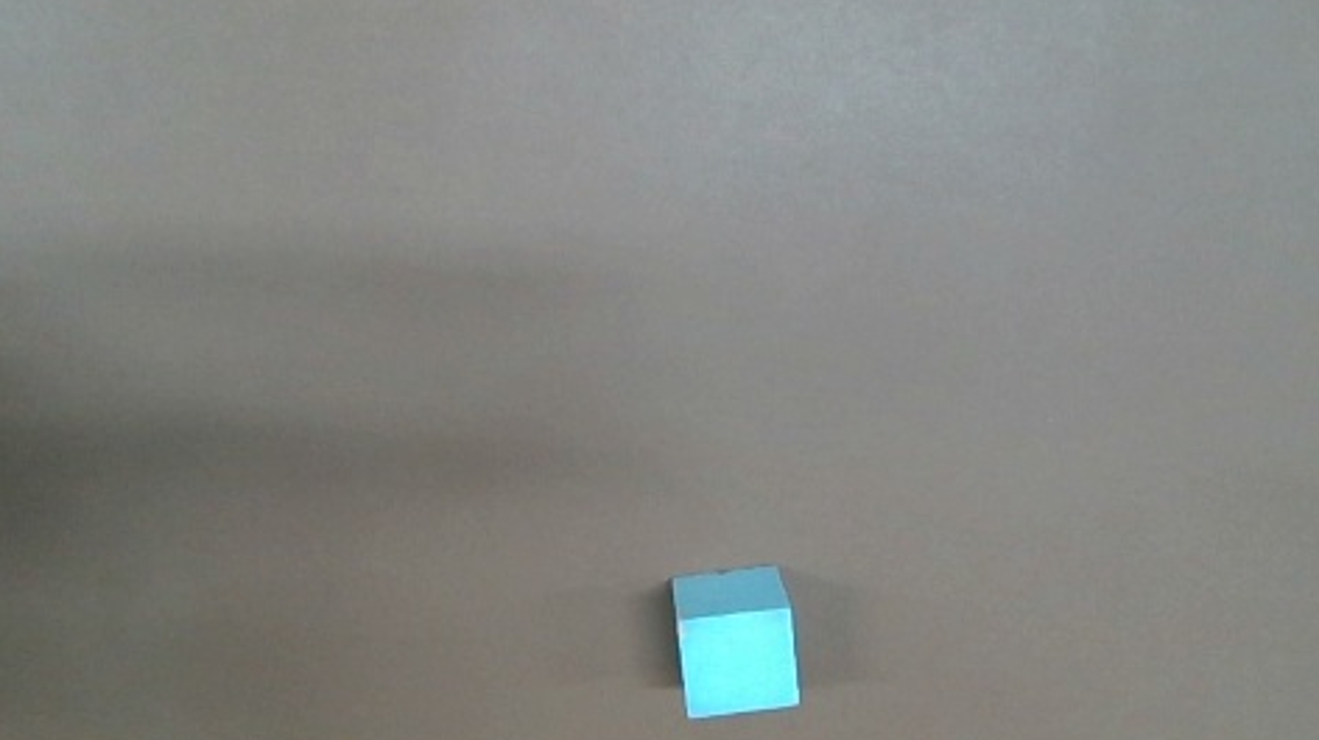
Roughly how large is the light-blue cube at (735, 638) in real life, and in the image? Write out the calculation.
Physical size ≈ 7.7 cm
Opposite edges: (728, 573), (744, 711)
Size in pixels = sqrt((744 - 728)^2 + (711 - 573)^2) = 139 px
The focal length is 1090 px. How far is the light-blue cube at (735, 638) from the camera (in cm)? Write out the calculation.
Depth = focal length * physical size / size in pixels = 1090 * 7.7 / 139 = 60.4 cm
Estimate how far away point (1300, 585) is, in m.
0.64
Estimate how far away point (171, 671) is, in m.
0.64
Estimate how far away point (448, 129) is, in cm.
57.0
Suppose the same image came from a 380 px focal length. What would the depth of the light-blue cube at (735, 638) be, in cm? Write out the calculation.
Depth = focal length * physical size / size in pixels = 380 * 7.7 / 139 = 21.1 cm
